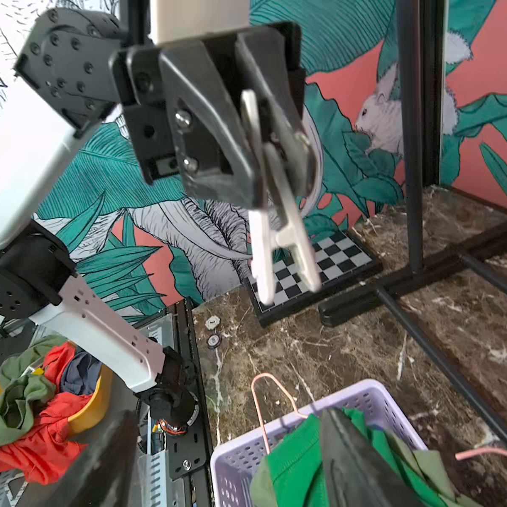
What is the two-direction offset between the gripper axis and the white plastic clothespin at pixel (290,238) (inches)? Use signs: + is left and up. [-1.0, 1.8]
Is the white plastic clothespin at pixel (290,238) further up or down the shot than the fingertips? up
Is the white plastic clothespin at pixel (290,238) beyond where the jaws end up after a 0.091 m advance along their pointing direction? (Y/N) N
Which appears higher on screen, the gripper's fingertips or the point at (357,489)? the gripper's fingertips
